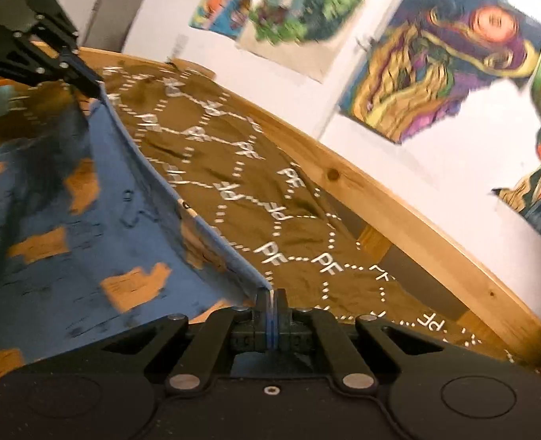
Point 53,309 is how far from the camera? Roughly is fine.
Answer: It's 21 cm away.
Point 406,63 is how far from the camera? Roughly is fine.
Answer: It's 41 cm away.
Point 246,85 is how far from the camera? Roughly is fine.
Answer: It's 61 cm away.
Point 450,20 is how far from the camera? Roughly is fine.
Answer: It's 34 cm away.
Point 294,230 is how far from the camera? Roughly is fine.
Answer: It's 39 cm away.
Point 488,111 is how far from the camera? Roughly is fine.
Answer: It's 34 cm away.
